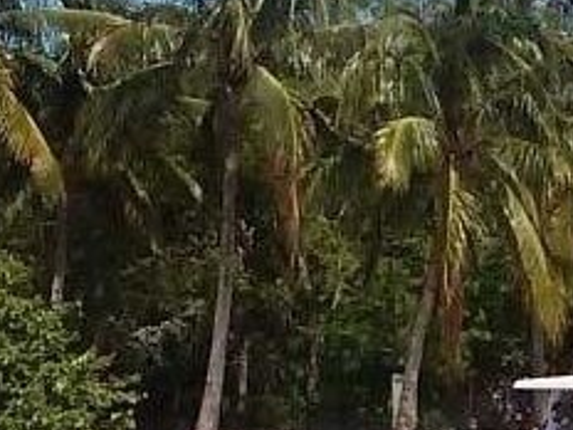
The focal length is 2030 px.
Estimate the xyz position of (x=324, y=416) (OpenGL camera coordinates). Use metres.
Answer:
(0.90, -4.75, -47.78)

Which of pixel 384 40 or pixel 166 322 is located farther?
pixel 166 322

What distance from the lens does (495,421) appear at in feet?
161

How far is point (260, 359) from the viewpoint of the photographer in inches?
1860

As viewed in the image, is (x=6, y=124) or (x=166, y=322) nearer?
(x=6, y=124)

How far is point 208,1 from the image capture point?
38.6 m

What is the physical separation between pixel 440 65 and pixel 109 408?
9.15 metres

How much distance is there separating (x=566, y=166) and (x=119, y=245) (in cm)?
1084

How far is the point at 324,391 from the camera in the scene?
47.0 meters

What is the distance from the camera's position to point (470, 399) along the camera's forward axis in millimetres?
48656

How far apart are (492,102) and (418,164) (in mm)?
2542

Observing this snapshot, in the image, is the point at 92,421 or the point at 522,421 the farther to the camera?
the point at 522,421

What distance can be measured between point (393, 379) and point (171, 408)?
591 centimetres

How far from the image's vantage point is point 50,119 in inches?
1644

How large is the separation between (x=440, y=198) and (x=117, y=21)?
23.0ft

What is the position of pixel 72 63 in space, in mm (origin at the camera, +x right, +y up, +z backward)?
(-4281, 3050, -41126)

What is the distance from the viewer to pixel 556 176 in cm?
3892

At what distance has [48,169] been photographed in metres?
38.7

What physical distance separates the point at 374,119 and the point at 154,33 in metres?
4.83

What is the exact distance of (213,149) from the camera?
1631 inches

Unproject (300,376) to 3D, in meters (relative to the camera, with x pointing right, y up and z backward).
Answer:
(0.31, -3.73, -46.80)
